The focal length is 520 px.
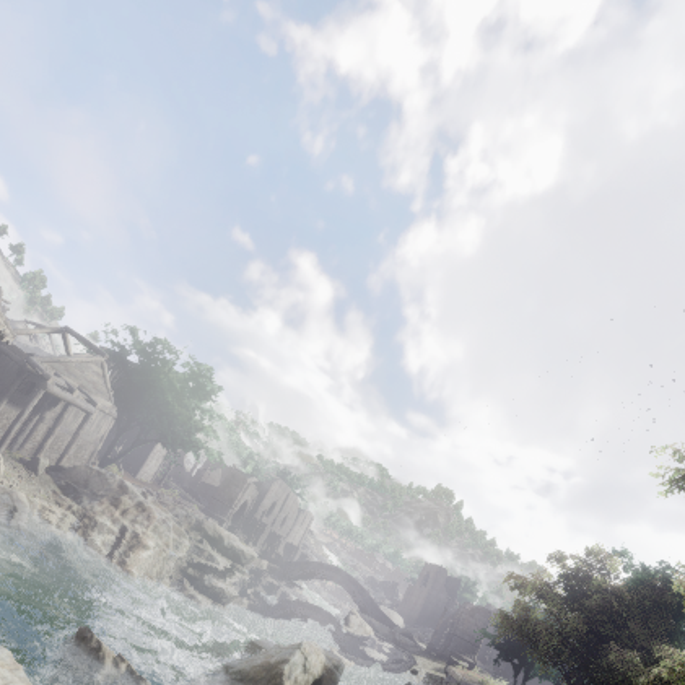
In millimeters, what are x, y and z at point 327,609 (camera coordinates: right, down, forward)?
(-2002, 35833, 65404)

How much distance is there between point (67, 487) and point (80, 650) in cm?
2072

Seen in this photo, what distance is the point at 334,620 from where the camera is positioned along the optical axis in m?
53.8

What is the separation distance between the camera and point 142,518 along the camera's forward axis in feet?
103

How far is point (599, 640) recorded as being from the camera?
25.4m

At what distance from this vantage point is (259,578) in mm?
52456

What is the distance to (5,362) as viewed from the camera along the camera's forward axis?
32042 millimetres

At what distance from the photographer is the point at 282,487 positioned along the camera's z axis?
248ft

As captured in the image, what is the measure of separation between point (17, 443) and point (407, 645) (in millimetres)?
39851

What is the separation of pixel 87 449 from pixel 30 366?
899 centimetres

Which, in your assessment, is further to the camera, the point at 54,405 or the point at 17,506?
the point at 54,405

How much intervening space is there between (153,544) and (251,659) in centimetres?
1727

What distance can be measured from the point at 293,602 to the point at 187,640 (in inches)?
1166

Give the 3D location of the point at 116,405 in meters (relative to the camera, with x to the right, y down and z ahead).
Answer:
(-19.21, 5.66, 43.81)

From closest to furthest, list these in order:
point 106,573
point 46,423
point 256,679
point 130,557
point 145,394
point 256,679 → point 106,573 → point 130,557 → point 46,423 → point 145,394

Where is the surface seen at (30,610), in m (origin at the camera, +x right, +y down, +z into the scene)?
(-10.56, 9.12, 16.54)

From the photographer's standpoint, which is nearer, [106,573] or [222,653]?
[222,653]

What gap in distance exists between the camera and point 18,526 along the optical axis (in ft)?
75.6

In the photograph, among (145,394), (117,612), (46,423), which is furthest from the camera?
(145,394)

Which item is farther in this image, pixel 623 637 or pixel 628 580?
pixel 628 580

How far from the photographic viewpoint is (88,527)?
2911 cm

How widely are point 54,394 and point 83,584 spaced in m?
13.6

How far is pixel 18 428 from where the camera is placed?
32281 mm
